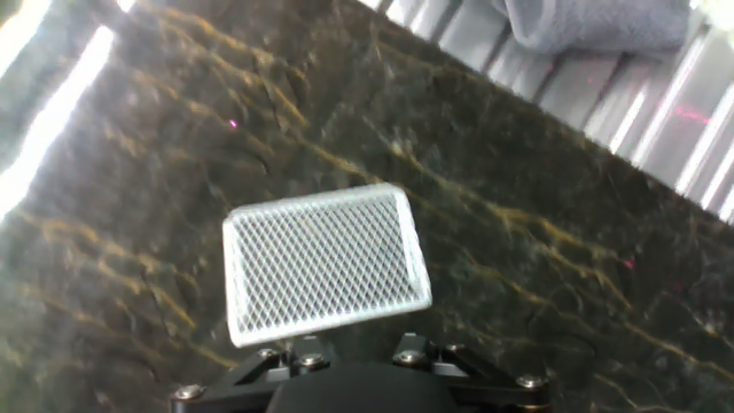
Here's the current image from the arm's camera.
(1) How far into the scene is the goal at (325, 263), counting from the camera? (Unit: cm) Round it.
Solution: 33cm
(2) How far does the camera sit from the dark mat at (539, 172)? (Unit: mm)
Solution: 352mm
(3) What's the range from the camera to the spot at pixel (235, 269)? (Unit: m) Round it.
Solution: 0.32m
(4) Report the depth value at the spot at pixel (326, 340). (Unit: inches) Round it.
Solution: 14in
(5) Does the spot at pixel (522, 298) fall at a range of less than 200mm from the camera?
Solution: No
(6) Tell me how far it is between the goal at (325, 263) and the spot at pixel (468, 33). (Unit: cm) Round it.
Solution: 18cm
